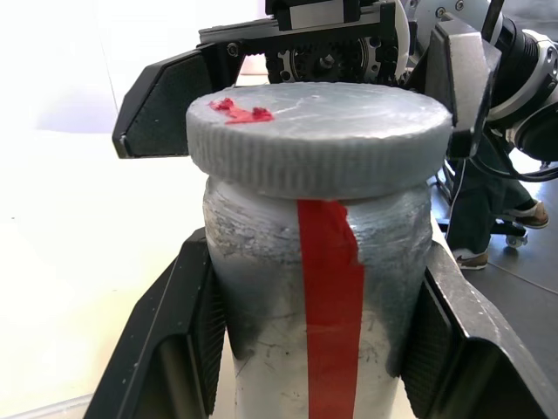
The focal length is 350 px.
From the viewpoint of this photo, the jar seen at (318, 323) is 6.3 centimetres away.
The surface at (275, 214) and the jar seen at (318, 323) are 2.3 centimetres apart.
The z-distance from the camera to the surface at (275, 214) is 5.7 centimetres.
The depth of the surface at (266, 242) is 5.9 centimetres.
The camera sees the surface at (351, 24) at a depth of 11.9 centimetres.
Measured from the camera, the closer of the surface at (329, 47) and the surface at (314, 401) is the surface at (314, 401).
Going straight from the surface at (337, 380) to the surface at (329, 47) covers 11.1 centimetres.
